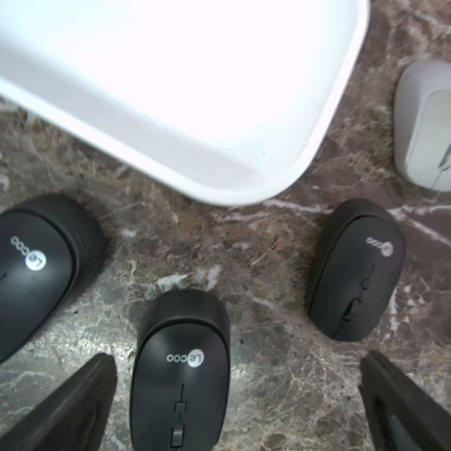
- For alignment with the black mouse at (182,369), would you move the gripper left or right?
- Left
- For this image, determine the depth of the black mouse at (182,369). I need it in cm.
- 14.6 cm
- Should you shift left or right to be lined up with the grey mouse at (442,124)?
- Right
